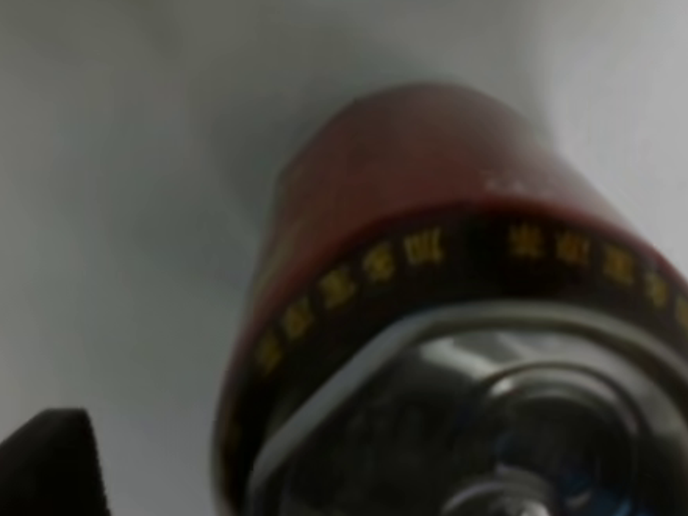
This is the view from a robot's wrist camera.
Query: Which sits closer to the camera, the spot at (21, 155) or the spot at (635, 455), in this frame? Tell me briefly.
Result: The nearer one is the spot at (635, 455).
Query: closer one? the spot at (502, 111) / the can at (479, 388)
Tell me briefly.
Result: The nearer one is the can at (479, 388).
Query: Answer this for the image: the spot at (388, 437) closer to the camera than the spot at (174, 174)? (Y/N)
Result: Y
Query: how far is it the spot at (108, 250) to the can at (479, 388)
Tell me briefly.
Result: Estimated: 12.8 centimetres.
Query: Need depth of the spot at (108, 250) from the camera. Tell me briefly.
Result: Depth: 20.5 centimetres.
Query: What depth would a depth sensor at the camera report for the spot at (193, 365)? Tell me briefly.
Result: 21.3 centimetres.
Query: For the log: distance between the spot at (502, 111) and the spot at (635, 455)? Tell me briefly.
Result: Close to 10.3 centimetres.
